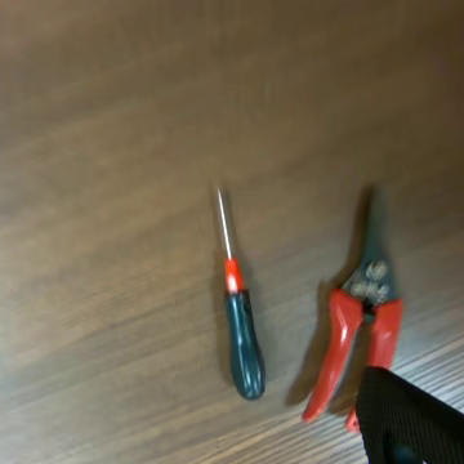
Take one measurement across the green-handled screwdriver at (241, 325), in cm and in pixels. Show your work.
Actual size: about 14.7 cm
Edge pixels: (222, 192), (252, 398)
Size in the image = sqrt((252 - 222)^2 + (398 - 192)^2) = 208 px
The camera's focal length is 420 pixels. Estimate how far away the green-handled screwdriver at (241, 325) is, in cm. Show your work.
Depth = focal length * actual size / size in the image = 420 * 14.7 / 208 = 29.7 cm
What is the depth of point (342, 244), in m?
0.307
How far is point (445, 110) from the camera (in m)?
0.309
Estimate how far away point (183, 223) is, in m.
0.300
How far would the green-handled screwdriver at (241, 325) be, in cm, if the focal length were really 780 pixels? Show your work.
Depth = focal length * actual size / size in the image = 780 * 14.7 / 208 = 55.1 cm
